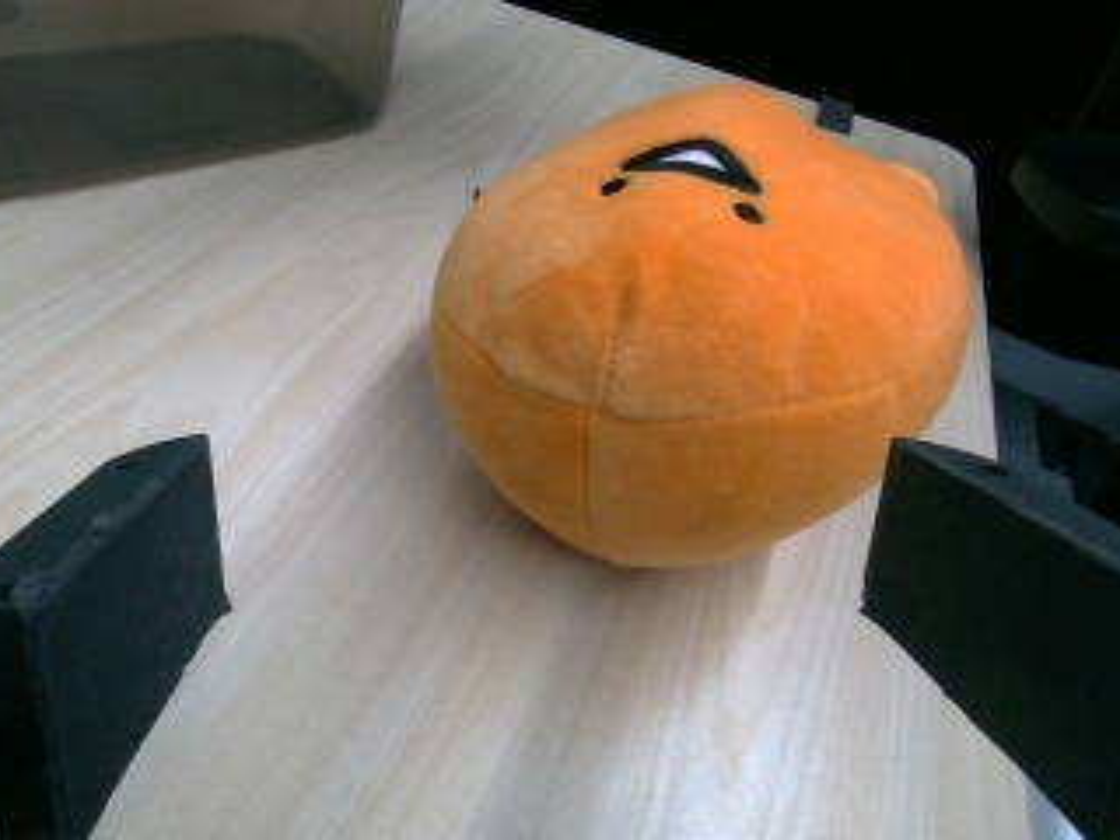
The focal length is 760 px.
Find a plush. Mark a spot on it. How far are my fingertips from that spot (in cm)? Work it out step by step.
Where the fingertips would meet: at (541, 471), depth ≈ 11.4 cm
Plush: at (698, 323), depth ≈ 13.5 cm
Ahead = object depth − fingertip depth = 13.5 − 11.4 = 2.1 cm
Right of the fingertips ≈ 3.0 cm
Down from the fingertips ≈ -2.5 cm
Total distance = √(ahead² + right² + down²) = √(2.1² + 3.0² + (-2.5)²) = 4.4 cm
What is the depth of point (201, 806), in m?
0.15
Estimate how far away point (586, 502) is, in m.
0.16
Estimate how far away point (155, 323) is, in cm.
24.9
